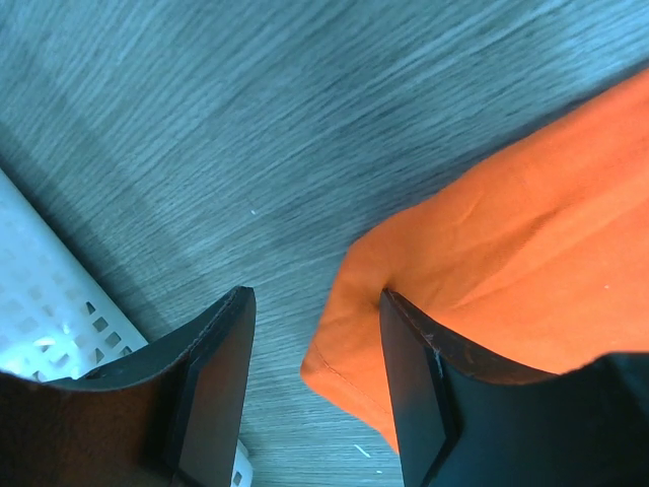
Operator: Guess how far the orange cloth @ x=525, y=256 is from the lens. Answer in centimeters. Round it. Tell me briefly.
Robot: Looking through the camera, the orange cloth @ x=525, y=256 is about 12 cm away.
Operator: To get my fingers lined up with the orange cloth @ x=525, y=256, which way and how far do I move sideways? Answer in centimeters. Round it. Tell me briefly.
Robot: Measured left/right from the fingertips, the orange cloth @ x=525, y=256 sits 7 cm right.
